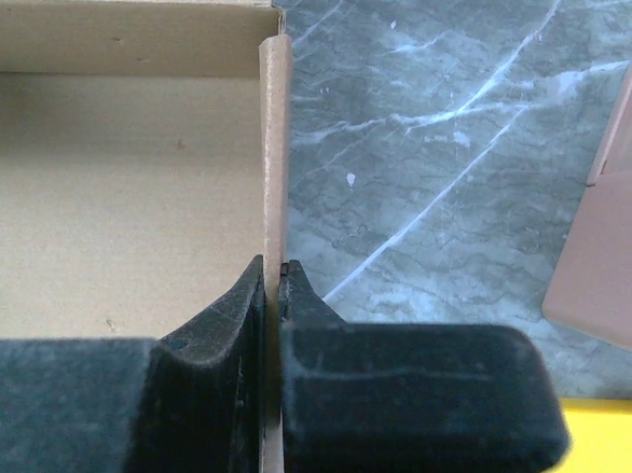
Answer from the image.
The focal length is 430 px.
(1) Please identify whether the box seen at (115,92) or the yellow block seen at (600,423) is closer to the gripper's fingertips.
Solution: The box
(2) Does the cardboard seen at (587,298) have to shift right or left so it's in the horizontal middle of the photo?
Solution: Left
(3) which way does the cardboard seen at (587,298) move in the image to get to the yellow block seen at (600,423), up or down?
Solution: Down
